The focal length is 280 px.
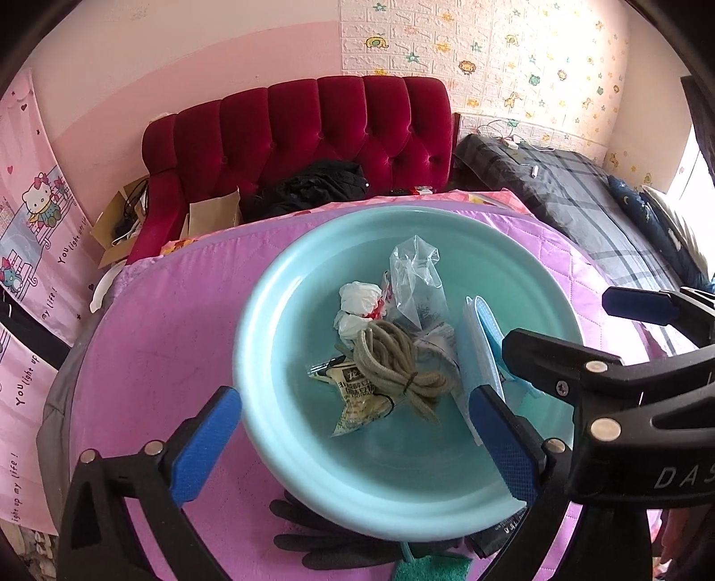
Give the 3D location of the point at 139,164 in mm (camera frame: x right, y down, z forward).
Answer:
(-964, -657, 830)

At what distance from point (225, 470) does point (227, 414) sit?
0.547ft

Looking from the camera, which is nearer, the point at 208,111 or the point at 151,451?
the point at 151,451

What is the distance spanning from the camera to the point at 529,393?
0.195m

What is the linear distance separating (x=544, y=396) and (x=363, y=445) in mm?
160

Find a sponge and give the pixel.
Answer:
(428, 569)

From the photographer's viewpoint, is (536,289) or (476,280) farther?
(476,280)

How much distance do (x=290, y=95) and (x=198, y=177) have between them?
1.493 ft

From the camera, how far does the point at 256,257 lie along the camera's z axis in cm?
34.8

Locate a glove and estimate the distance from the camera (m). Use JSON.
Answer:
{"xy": [339, 540], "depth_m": 0.154}

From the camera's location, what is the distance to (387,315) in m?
0.253

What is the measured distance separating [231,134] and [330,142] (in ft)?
1.214

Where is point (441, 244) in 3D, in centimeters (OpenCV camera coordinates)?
(8.8, -6.4, 25.7)

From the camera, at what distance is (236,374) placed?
0.163 metres

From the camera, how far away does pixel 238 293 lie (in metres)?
0.315

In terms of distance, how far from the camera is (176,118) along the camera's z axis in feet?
2.270

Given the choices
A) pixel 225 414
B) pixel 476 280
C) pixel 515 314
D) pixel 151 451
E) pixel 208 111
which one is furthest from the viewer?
pixel 208 111

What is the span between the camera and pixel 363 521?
113 millimetres

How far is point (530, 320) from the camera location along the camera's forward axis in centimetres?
21.6
